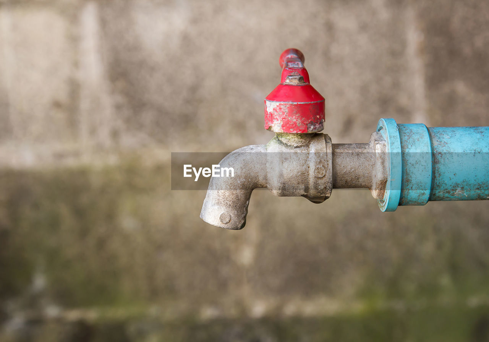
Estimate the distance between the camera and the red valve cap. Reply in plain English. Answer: The distance between the lens and the red valve cap is 28.9 centimetres.
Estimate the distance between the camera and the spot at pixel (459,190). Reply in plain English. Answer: The distance between the lens and the spot at pixel (459,190) is 29.6 centimetres.
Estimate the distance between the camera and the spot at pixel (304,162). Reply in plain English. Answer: The distance between the lens and the spot at pixel (304,162) is 29.9 centimetres.
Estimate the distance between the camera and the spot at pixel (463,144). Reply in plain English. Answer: The distance between the lens and the spot at pixel (463,144) is 29.3 centimetres.
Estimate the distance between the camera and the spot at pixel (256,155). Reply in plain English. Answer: The distance between the lens and the spot at pixel (256,155) is 30.5 centimetres.
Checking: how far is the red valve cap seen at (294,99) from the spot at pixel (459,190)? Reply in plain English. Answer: The straight-line distance between the red valve cap seen at (294,99) and the spot at pixel (459,190) is 10.0 centimetres.
